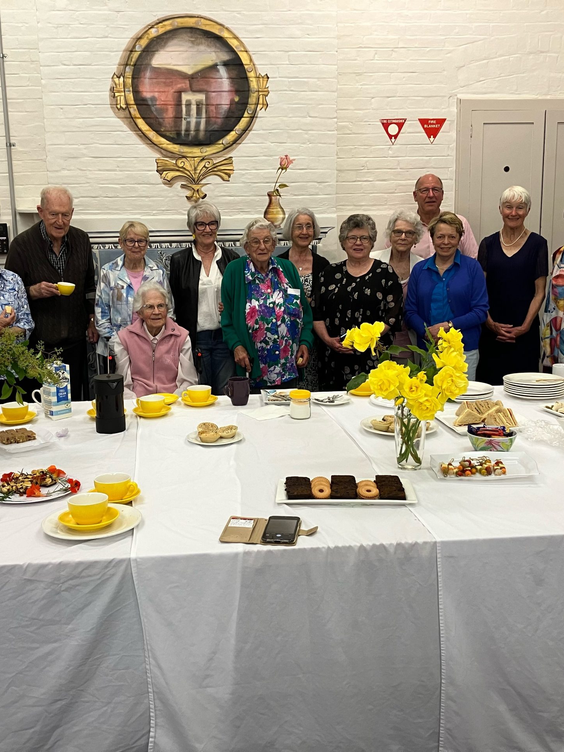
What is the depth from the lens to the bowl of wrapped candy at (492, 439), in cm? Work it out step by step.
Edges: (468, 435), (516, 436)
Real size across the view ≈ 14.3 cm
Apparent size = √((516 - 468)² + (436 - 435)²) = 48 px
Focal length ≈ 780 px
Depth = focal length × real size / apparent size = 780 × 14.3 / 48 = 232.4 cm
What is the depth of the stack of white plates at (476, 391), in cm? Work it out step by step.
Edges: (454, 399), (493, 393)
Real size across the view ≈ 14.9 cm
Apparent size = √((493 - 454)² + (399 - 393)²) = 39 px
Depth = focal length × real size / apparent size = 780 × 14.9 / 39 = 298.0 cm
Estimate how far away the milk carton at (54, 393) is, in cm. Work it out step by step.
Edges: (56, 361), (56, 419)
Real size across the view ≈ 21.8 cm
Apparent size = 419 - 361 = 58 px
Depth = focal length × real size / apparent size = 780 × 21.8 / 58 = 293.2 cm
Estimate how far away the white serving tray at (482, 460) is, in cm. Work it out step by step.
Edges: (430, 468), (536, 466)
Real size across the view ≈ 29.8 cm
Apparent size = √((536 - 430)² + (468 - 466)²) = 106 px
Depth = focal length × real size / apparent size = 780 × 29.8 / 106 = 219.3 cm
